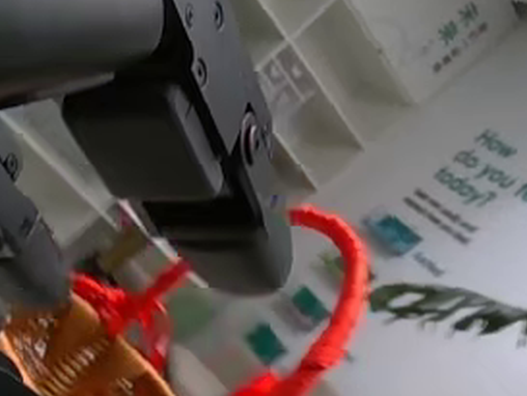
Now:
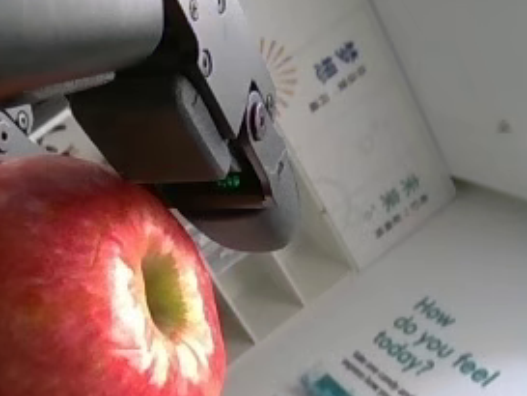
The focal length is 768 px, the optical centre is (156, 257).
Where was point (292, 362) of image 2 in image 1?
[354, 204]
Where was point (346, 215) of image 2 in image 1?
[402, 53]
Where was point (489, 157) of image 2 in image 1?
out of view
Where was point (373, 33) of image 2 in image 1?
out of view
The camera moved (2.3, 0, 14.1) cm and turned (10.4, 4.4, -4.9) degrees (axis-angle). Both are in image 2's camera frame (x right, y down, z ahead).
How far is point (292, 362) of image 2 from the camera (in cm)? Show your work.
Match in image 1: (354, 204)
Lens distortion: small
Corrected for the turn = (354, 204) rotated by (-10.4, -4.4, 4.9) degrees = (291, 358)
Shift in y = 358 - 362 = -4 px, too small to triangulate
Estimated depth ~ 388.2 cm
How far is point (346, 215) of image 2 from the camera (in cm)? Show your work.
Match in image 1: (402, 53)
Lens distortion: small
Corrected for the turn = (402, 53) rotated by (-10.4, -4.4, 4.9) degrees = (342, 218)
Shift in x = 342 - 346 = -4 px, too small to triangulate
Estimated depth ~ 402.2 cm
